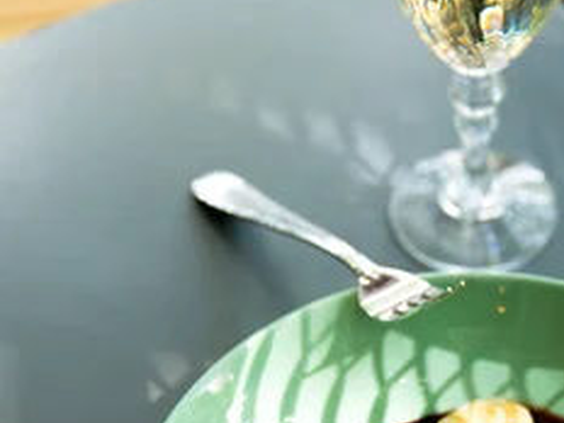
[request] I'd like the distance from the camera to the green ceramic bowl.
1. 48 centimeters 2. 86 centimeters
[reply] 2
